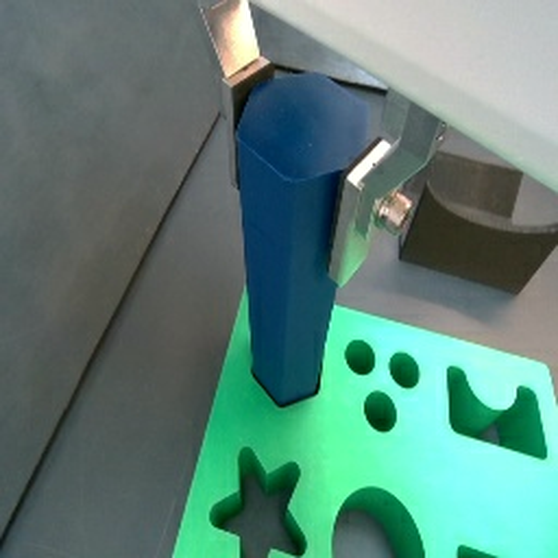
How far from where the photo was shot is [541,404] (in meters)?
0.231

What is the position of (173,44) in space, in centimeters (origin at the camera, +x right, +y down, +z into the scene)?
(-12.0, -21.5, 41.0)

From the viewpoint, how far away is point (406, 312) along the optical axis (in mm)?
321

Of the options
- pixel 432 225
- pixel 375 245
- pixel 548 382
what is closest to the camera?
pixel 548 382

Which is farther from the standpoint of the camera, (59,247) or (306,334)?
(59,247)

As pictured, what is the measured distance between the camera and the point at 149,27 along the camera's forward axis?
0.378m

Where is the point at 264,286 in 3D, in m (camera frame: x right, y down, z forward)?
(-0.004, 0.002, 0.165)

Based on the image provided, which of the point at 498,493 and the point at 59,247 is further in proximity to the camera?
the point at 59,247

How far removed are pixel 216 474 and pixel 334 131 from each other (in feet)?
0.528

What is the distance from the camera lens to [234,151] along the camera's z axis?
14.5cm

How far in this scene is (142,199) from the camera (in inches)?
13.87

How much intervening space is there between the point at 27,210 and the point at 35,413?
11.5cm

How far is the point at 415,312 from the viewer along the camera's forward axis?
0.321 meters

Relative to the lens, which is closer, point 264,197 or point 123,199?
point 264,197

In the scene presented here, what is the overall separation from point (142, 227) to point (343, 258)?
269 mm

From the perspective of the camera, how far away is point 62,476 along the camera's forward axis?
24.8 cm

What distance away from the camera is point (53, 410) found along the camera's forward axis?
259mm

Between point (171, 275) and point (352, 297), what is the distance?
176 mm

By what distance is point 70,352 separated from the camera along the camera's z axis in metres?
0.274

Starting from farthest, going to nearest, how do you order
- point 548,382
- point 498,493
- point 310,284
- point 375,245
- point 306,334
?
point 375,245, point 548,382, point 498,493, point 306,334, point 310,284

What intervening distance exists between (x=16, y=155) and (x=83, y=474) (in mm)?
187

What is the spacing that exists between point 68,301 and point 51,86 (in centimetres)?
13.7

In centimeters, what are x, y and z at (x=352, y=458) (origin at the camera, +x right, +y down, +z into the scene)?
(4.9, 8.3, 21.1)
